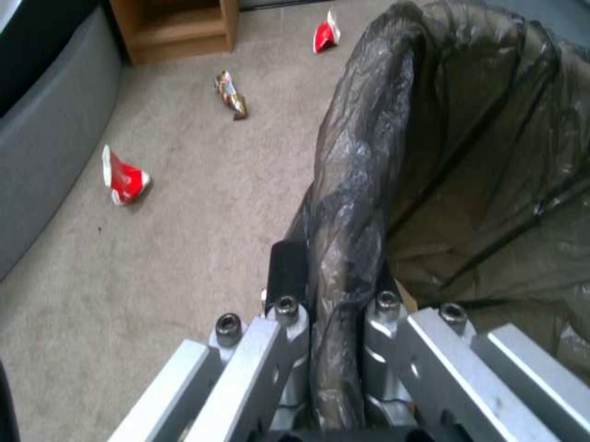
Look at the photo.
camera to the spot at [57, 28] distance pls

roughly 30.5 in

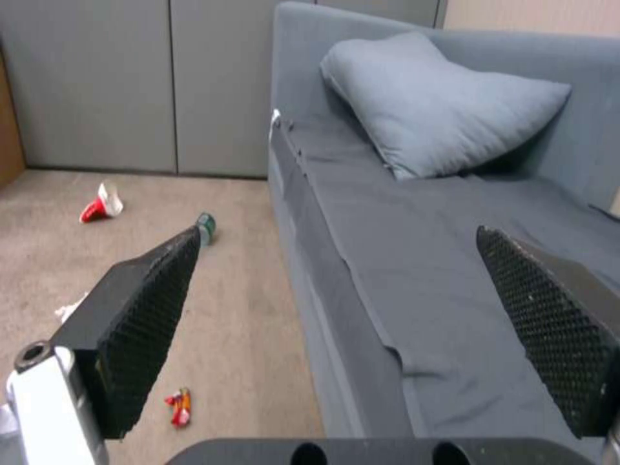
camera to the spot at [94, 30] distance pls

roughly 42.6 in

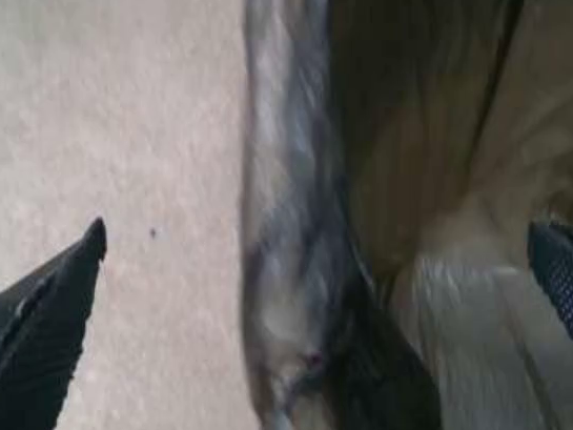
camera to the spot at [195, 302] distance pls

roughly 14.4 in

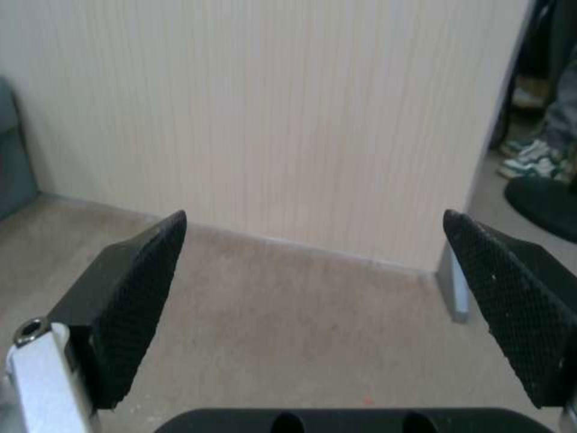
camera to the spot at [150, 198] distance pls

roughly 32.9 in

